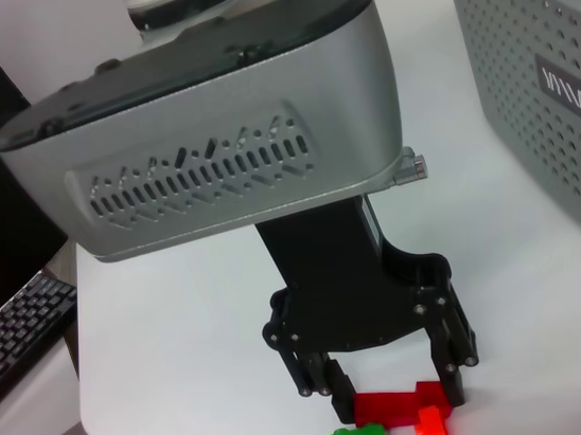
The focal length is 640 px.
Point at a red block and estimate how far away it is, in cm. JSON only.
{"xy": [388, 409], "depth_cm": 31.7}
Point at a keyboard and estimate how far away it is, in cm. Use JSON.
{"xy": [11, 342], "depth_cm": 78.8}
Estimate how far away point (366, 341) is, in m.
0.259
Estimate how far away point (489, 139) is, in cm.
43.9
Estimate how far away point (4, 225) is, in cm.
69.7
